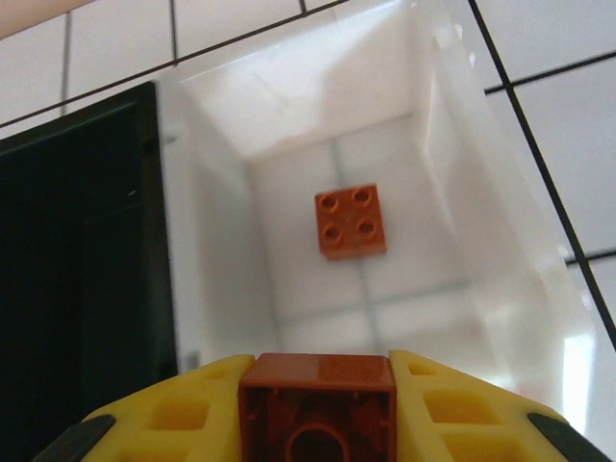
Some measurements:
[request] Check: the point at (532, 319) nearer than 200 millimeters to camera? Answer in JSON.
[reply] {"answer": true}
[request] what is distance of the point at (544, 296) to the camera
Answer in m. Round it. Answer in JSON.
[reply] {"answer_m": 0.10}
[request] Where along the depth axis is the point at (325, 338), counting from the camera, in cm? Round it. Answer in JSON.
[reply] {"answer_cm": 19}
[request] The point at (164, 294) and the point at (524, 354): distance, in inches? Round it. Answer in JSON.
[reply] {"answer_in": 5}
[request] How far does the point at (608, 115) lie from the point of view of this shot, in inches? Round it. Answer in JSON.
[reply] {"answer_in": 7}
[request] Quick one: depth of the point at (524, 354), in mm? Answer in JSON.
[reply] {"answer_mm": 131}
